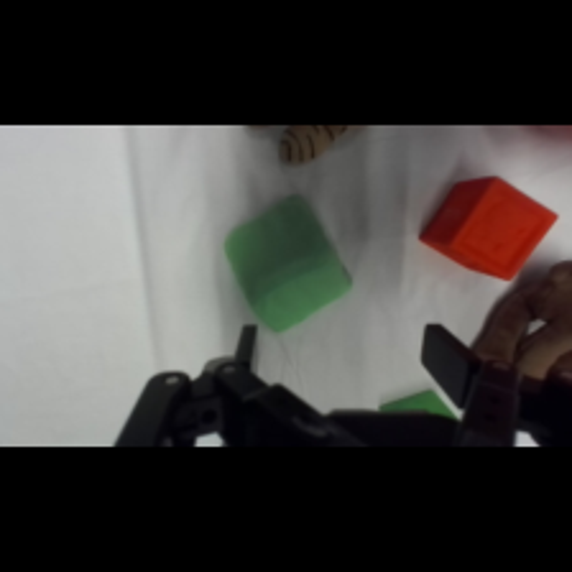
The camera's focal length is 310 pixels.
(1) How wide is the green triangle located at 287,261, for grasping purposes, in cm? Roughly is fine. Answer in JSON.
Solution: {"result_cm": 7}
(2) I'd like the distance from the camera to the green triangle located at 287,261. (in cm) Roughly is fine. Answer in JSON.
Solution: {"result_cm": 22}
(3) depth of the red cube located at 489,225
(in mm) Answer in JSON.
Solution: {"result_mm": 222}
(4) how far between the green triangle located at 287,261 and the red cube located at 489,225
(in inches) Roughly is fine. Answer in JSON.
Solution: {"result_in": 6}
